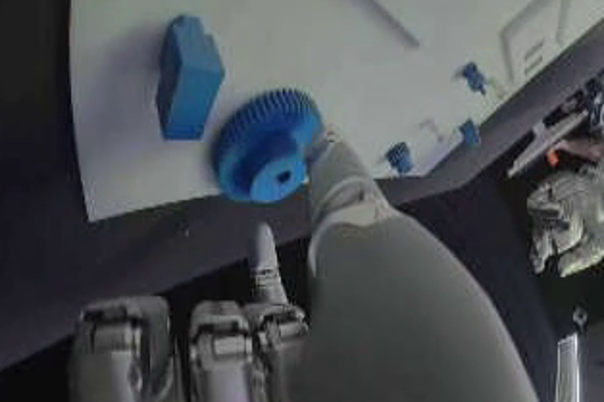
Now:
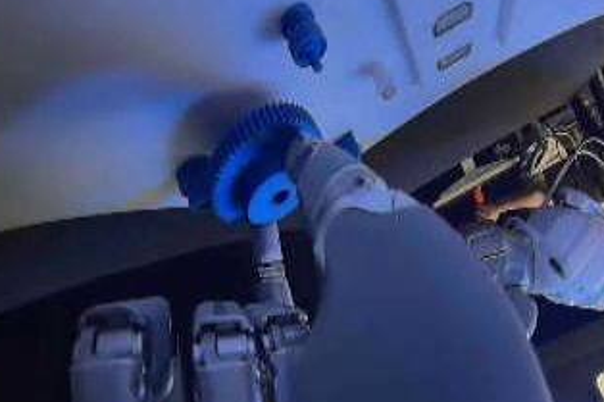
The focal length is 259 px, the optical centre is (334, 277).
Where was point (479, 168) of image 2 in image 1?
[550, 128]
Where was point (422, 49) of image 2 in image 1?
[517, 67]
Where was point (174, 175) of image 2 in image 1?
[385, 155]
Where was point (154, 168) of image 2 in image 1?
[380, 149]
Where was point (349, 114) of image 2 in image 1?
[473, 109]
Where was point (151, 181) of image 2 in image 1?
[373, 159]
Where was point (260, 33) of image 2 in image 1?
[453, 77]
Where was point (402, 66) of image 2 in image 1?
[505, 77]
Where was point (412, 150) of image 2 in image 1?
[501, 125]
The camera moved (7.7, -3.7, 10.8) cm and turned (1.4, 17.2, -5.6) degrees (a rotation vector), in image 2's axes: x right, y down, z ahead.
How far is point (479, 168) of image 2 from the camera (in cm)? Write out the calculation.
Match in image 1: (550, 128)
Lens distortion: too large to triangulate
Depth by eye ≈ 135.1 cm
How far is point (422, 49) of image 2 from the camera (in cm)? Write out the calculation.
Match in image 1: (517, 67)
Lens distortion: too large to triangulate
Depth by eye ≈ 11.5 cm
